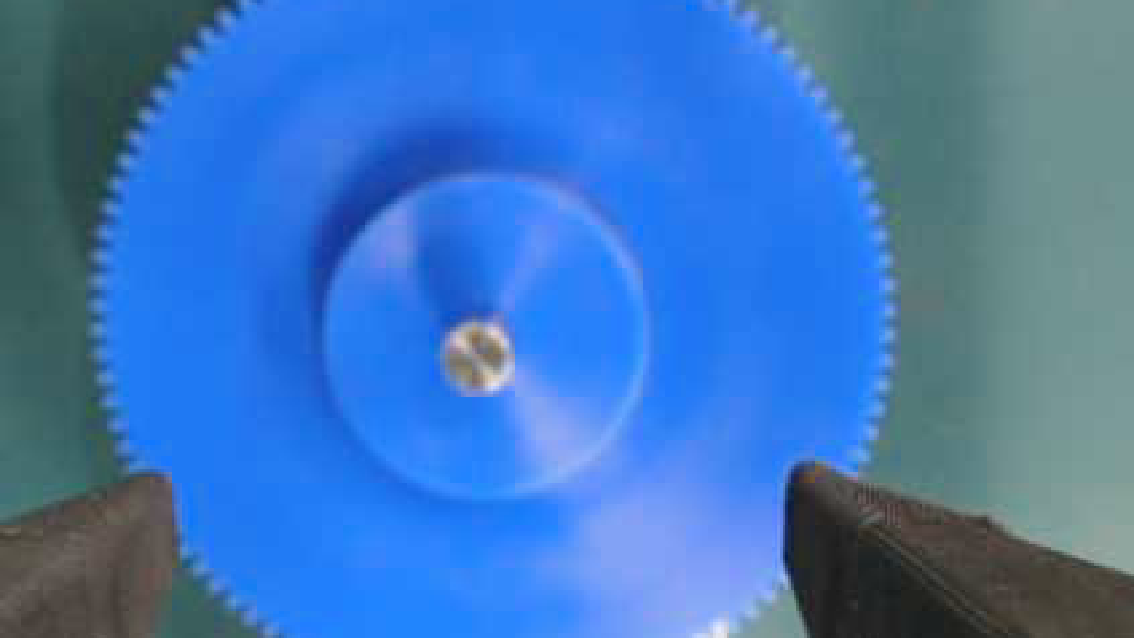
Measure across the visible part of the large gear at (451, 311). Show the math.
Real size ≈ 15.2 cm
Edges: (97, 350), (886, 265)
Size in the image = sqrt((886 - 97)^2 + (350 - 265)^2) = 794 px
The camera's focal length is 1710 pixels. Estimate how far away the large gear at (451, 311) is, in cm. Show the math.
Depth = focal length * real size / size in the image = 1710 * 15.2 / 794 = 32.7 cm
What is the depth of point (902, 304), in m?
0.373
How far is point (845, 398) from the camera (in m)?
0.325
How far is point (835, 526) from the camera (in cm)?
14.5
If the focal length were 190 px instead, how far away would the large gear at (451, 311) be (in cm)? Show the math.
Depth = focal length * real size / size in the image = 190 * 15.2 / 794 = 3.6 cm
